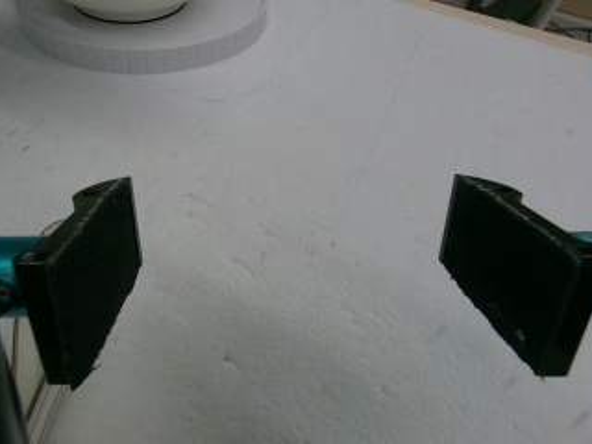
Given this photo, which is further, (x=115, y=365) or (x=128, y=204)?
(x=115, y=365)

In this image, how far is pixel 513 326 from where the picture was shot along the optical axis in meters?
0.09

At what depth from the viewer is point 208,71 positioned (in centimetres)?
23.6

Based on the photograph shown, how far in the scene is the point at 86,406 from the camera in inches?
4.59

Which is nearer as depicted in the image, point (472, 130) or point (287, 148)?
point (287, 148)

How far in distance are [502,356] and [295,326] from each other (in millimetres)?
74

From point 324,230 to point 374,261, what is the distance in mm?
24

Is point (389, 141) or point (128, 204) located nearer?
point (128, 204)

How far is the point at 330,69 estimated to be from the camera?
255mm

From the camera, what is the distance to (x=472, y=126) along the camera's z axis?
236 mm

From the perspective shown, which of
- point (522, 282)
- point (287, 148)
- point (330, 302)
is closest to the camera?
point (522, 282)

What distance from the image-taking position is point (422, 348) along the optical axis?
147 millimetres

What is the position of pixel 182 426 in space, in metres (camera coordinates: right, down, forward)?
(-0.034, 0.062, 0.118)

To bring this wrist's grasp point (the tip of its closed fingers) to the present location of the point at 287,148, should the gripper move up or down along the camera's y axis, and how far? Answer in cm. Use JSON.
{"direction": "up", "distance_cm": 4.3}

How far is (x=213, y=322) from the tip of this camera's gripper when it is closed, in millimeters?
48

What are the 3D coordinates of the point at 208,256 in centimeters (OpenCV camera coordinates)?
(-3.5, 1.3, 15.7)

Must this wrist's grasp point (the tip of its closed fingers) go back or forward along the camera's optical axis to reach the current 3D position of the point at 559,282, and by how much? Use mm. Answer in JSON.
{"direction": "back", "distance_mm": 37}

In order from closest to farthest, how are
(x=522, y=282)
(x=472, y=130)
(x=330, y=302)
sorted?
(x=522, y=282) → (x=330, y=302) → (x=472, y=130)

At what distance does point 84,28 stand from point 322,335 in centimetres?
22.0

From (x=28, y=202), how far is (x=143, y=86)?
0.312 feet

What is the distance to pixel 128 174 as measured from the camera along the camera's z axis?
0.18 metres

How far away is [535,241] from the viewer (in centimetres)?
8.1

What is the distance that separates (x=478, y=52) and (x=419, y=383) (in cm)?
24.9

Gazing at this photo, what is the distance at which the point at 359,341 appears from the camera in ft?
0.47

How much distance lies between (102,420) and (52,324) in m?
0.07

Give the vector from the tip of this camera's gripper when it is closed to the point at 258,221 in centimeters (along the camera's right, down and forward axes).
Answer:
(-1.5, -0.7, 5.9)

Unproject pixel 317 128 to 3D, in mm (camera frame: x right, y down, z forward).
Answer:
(11, -50, 216)
